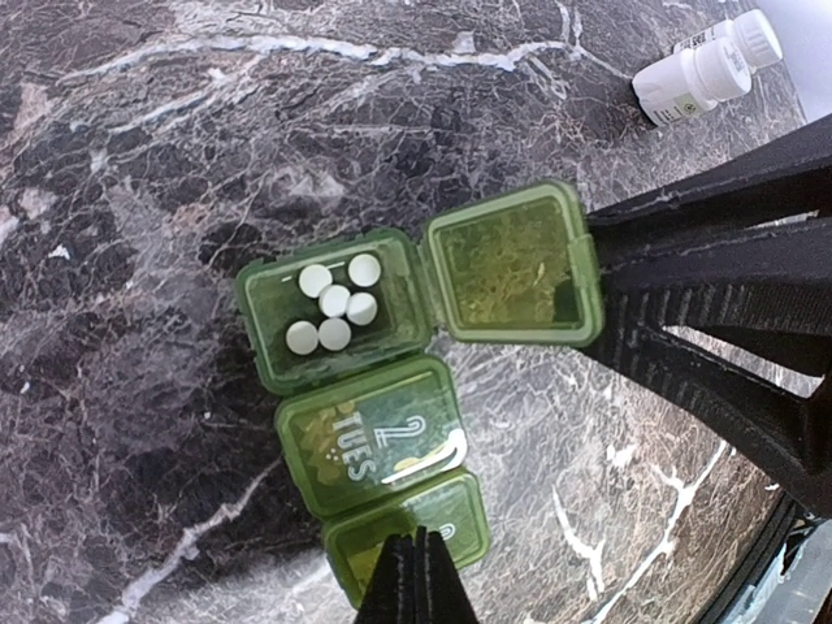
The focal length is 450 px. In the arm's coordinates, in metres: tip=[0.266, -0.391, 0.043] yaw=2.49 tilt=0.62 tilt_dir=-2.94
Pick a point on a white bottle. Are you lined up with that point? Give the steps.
White bottle: at (685, 85)
Going straight down, the gripper lands at: (372, 507)
Gap right in the picture: about 0.128 m
Gap up in the picture: about 0.149 m
Picture right, in the arm's axes = (cos(yaw), sin(yaw)) = (cos(2.49), sin(2.49)) = (-0.795, 0.606)
Picture up, in the arm's axes = (-sin(yaw), cos(yaw)) = (-0.606, -0.795)
Move = gap right * picture right + gap up * picture up = 0.128 * (-0.795, 0.606) + 0.149 * (-0.606, -0.795) = (-0.192, -0.041) m
Goal = tip + move = (0.266, -0.391) + (-0.192, -0.041) = (0.074, -0.432) m
Distance to move = sqrt((-0.192)^2 + (-0.041)^2) = 0.196 m
Lined up (within 0.02 m)? 0.196 >= 0.02, so no
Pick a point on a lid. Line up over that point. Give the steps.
Lid: at (362, 438)
Going straight down, the gripper lands at: (372, 507)
Gap right in the picture: about -0.010 m
Gap up in the picture: about 0.028 m
Picture right, in the arm's axes = (cos(yaw), sin(yaw)) = (cos(2.49), sin(2.49)) = (-0.795, 0.606)
Picture up, in the arm's axes = (-sin(yaw), cos(yaw)) = (-0.606, -0.795)
Move = gap right * picture right + gap up * picture up = -0.010 * (-0.795, 0.606) + 0.028 * (-0.606, -0.795) = (-0.009, -0.028) m
Goal = tip + move = (0.266, -0.391) + (-0.009, -0.028) = (0.257, -0.419) m
Distance to move = sqrt((-0.009)^2 + (-0.028)^2) = 0.029 m
Lined up before the move (within 0.02 m)? 0.029 >= 0.02, so no
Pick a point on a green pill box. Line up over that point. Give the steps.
Green pill box: at (501, 269)
Going straight down, the gripper lands at: (372, 507)
Gap right in the picture: about 0.014 m
Gap up in the picture: about 0.062 m
Picture right, in the arm's axes = (cos(yaw), sin(yaw)) = (cos(2.49), sin(2.49)) = (-0.795, 0.606)
Picture up, in the arm's axes = (-sin(yaw), cos(yaw)) = (-0.606, -0.795)
Move = gap right * picture right + gap up * picture up = 0.014 * (-0.795, 0.606) + 0.062 * (-0.606, -0.795) = (-0.049, -0.041) m
Goal = tip + move = (0.266, -0.391) + (-0.049, -0.041) = (0.217, -0.432) m
Distance to move = sqrt((-0.049)^2 + (-0.041)^2) = 0.064 m
Lined up before the move (within 0.02 m)? 0.064 >= 0.02, so no
